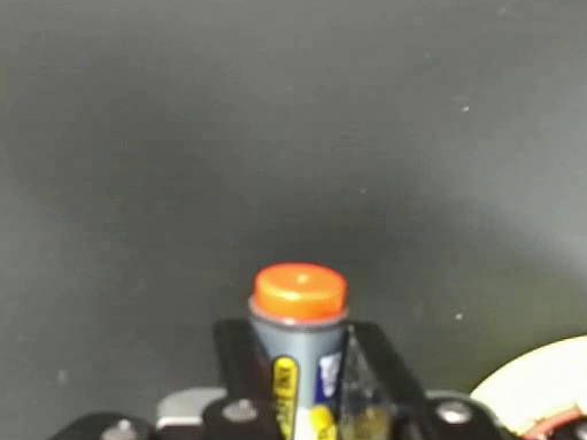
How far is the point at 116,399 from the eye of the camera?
23.3cm

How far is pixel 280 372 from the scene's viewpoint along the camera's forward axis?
16.3cm

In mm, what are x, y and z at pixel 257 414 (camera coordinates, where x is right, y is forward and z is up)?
(-5, 126, -29)

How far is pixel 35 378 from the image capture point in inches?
9.06

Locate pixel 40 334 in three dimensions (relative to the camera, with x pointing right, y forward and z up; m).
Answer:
(-0.070, 0.225, -0.032)

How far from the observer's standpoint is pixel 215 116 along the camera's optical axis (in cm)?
20.7

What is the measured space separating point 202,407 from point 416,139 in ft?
0.321

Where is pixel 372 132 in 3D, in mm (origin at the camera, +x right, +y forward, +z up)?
(18, 210, 21)

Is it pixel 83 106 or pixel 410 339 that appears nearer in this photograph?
pixel 83 106

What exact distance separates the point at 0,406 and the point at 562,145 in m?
0.164

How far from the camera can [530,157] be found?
21.4 centimetres

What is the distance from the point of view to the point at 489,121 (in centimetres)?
21.1

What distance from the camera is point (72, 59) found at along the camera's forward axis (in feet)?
0.657

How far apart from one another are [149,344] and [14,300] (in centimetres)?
3.9

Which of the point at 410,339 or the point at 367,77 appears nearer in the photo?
the point at 367,77

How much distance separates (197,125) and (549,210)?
88 millimetres

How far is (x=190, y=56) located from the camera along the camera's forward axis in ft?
0.662

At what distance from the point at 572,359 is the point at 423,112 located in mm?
72

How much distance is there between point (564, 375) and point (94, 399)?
12.3 centimetres

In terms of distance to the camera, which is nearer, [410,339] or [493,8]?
[493,8]

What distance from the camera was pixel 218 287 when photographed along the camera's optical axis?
0.731ft
